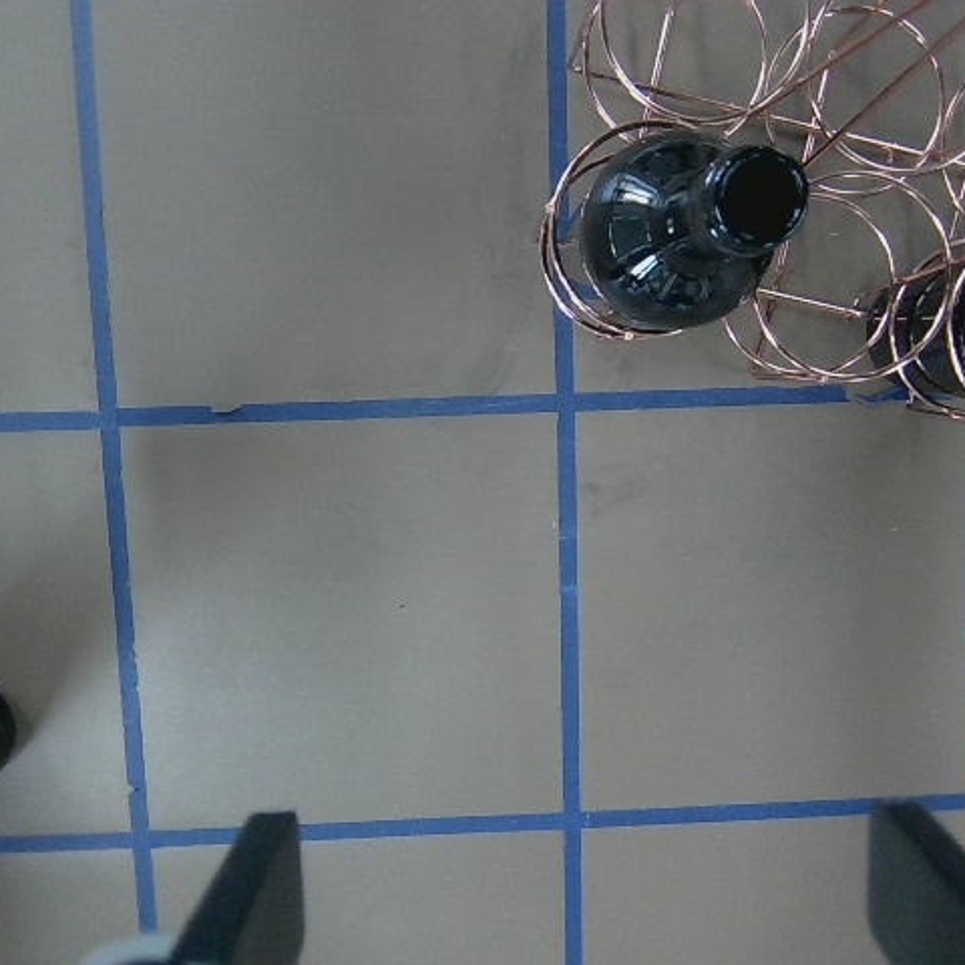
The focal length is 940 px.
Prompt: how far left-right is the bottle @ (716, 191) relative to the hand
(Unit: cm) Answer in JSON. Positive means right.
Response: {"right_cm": 4.4}

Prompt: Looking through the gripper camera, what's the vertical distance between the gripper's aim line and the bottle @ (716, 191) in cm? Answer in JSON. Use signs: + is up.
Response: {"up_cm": 12.5}

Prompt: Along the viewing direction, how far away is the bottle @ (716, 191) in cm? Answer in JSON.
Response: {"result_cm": 25.2}

